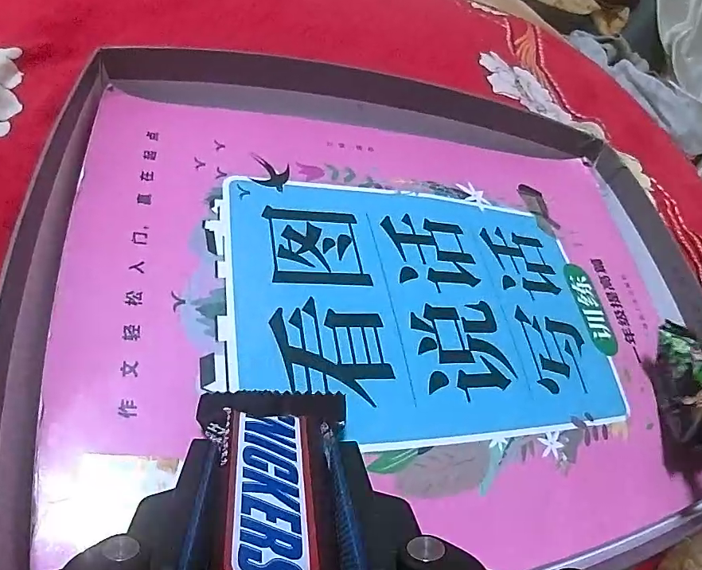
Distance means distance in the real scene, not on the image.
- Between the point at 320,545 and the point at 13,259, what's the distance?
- roughly 108 millimeters
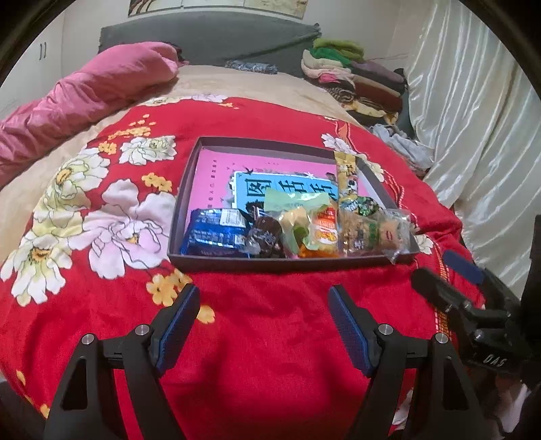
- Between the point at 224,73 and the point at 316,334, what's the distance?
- roughly 1447 millimeters
